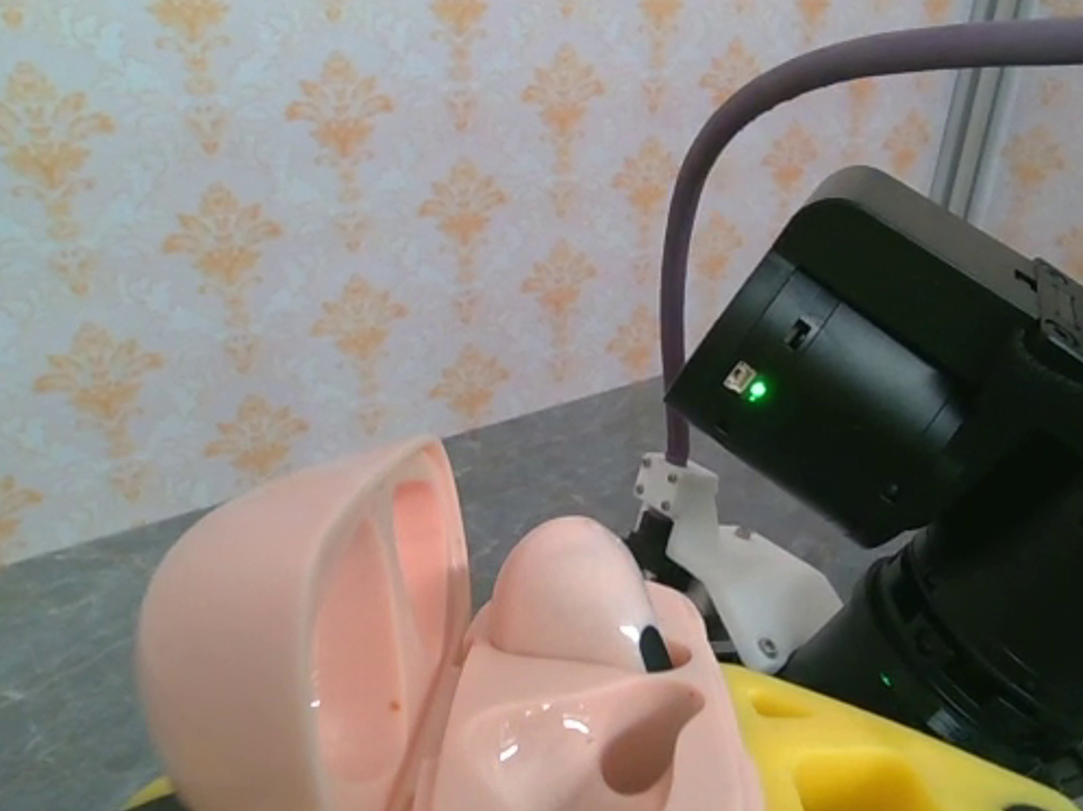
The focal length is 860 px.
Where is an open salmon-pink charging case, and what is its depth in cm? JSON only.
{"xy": [555, 738], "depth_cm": 6.2}
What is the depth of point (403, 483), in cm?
7.4
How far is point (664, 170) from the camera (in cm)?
60.6
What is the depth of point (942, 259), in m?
0.163
